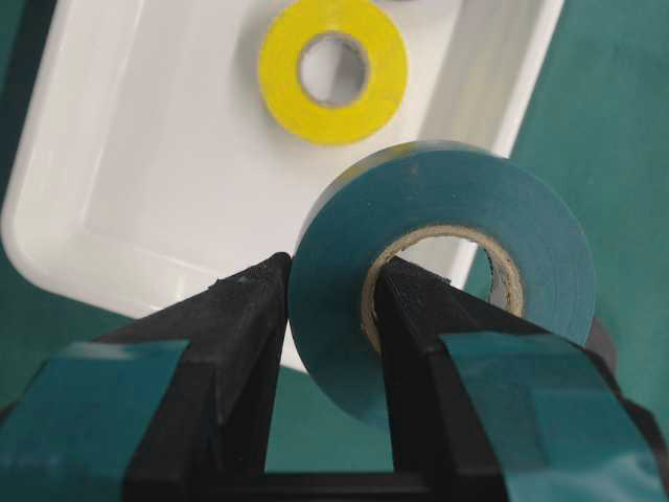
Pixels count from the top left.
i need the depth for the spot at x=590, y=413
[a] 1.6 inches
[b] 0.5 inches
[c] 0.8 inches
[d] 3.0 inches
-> [d] 3.0 inches
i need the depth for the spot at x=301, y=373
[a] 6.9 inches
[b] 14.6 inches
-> [b] 14.6 inches
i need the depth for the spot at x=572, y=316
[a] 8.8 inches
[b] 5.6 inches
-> [b] 5.6 inches
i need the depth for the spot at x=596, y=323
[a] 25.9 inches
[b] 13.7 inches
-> [b] 13.7 inches
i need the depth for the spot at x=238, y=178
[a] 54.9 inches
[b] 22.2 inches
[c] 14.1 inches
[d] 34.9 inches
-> [c] 14.1 inches
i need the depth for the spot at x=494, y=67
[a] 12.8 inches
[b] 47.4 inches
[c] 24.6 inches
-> [a] 12.8 inches
